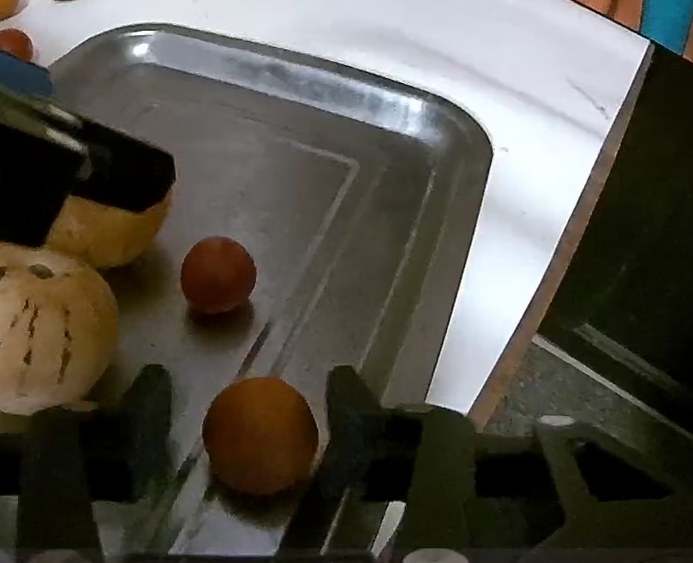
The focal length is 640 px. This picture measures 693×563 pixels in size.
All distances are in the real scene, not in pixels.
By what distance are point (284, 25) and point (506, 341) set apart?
237mm

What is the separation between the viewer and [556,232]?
0.27 meters

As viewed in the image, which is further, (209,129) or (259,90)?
(259,90)

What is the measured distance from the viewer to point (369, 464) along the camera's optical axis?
0.10 m

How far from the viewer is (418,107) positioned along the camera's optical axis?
0.950 ft

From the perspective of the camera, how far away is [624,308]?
950mm

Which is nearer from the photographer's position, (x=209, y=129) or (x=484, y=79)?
(x=209, y=129)

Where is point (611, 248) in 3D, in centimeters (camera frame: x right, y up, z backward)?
(39.8, 4.3, -90.2)

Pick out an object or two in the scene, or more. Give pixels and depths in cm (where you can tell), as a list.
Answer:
- small orange fruit [261,434]: 14.7 cm
- large orange fruit [114,229]
- tray [414,169]: 27.3 cm

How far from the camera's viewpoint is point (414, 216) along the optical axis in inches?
9.90

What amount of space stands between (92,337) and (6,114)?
0.243 feet

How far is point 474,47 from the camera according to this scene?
38.0cm

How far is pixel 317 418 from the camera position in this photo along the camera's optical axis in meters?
0.19

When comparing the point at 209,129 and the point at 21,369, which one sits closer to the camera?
the point at 21,369

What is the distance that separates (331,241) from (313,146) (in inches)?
2.30

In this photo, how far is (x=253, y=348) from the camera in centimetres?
20.2

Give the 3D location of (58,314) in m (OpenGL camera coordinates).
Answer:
(-0.071, -0.009, -0.148)

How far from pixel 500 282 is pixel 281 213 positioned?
0.09 m
